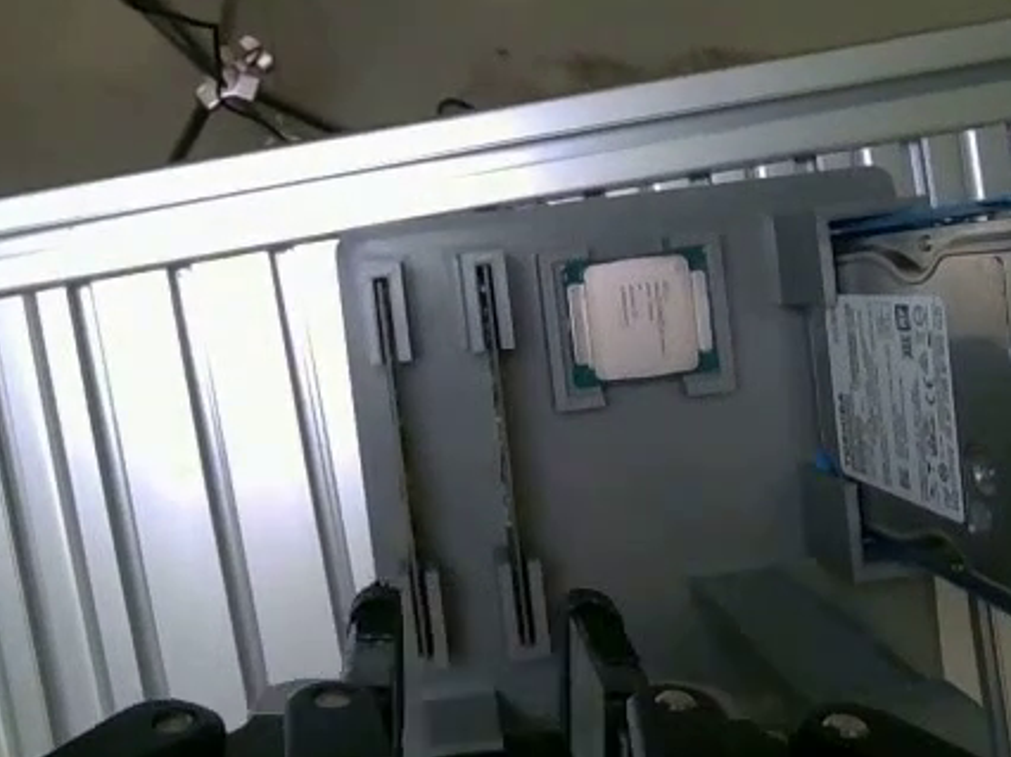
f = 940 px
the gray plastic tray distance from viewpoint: 13.5 in
